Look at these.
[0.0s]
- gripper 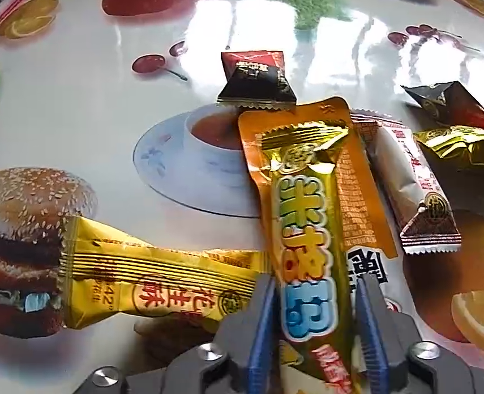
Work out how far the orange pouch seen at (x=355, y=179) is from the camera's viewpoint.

About 14.5 centimetres from the camera.

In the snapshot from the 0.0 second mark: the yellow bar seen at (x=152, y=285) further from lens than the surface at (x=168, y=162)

No

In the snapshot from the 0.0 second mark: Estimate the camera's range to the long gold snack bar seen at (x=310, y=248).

10.8 centimetres.

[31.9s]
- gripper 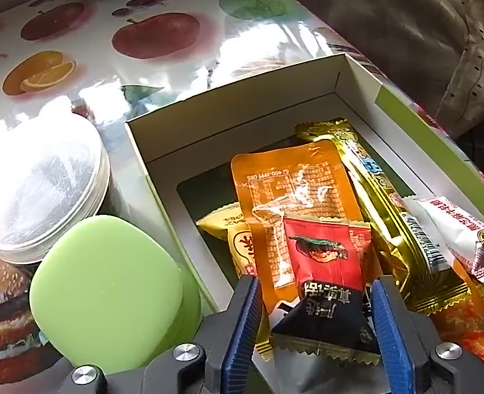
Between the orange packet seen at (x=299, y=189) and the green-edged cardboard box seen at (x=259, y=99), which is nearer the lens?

The orange packet is the nearer one.

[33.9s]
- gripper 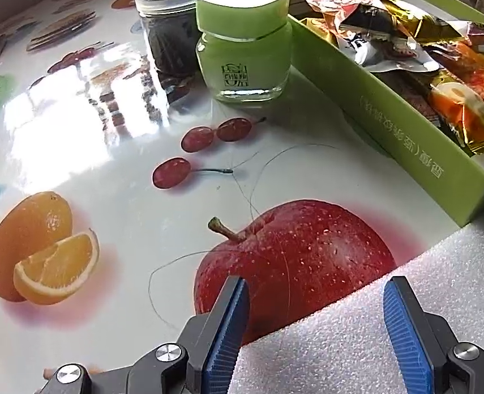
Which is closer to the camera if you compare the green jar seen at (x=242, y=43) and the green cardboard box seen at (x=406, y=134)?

the green cardboard box

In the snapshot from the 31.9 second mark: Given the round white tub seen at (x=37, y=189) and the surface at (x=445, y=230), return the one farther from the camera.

The surface at (x=445, y=230) lies farther out.

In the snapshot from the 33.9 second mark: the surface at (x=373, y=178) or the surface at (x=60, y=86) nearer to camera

Pretty sure it's the surface at (x=373, y=178).

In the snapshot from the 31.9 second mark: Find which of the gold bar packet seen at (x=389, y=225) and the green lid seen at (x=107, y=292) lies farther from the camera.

Probably the gold bar packet.

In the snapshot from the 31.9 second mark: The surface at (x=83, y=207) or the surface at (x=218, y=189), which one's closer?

the surface at (x=83, y=207)

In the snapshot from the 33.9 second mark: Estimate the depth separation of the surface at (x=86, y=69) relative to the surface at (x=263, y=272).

Looks like 12.2 centimetres.

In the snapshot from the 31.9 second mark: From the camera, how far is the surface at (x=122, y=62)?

26.5 centimetres, roughly.

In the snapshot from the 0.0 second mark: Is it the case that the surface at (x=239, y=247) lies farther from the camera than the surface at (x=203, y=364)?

Yes

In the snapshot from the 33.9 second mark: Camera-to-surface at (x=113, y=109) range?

Looks like 21.9 centimetres.

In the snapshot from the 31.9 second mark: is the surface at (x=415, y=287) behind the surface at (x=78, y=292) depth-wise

Yes

